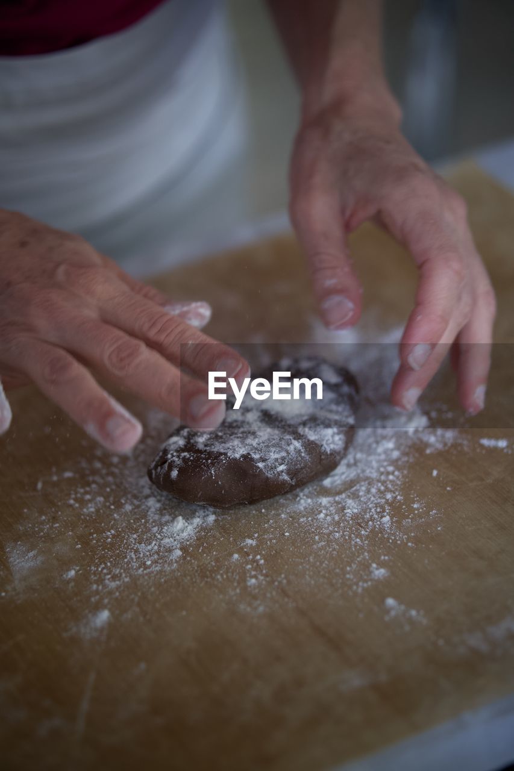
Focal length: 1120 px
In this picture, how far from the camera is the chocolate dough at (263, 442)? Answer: 65.5cm.
